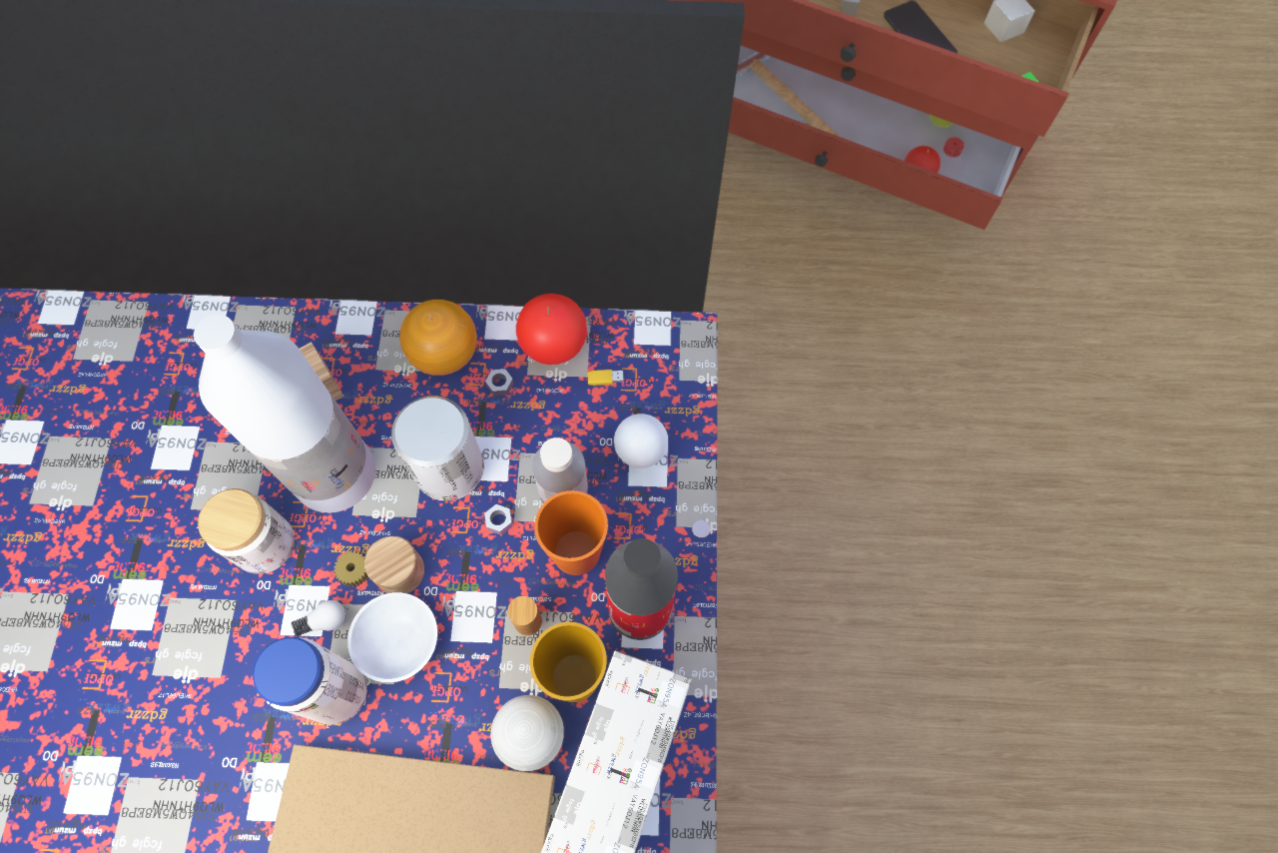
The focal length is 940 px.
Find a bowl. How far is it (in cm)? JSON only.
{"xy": [392, 637], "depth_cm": 92.4}
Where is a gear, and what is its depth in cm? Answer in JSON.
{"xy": [345, 567], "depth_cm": 94.0}
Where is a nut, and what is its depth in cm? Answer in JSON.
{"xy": [496, 376], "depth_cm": 103.2}
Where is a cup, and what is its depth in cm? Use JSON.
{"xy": [571, 530], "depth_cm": 96.5}
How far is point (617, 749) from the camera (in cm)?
68.0
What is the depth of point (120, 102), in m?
1.126
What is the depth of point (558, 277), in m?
1.455
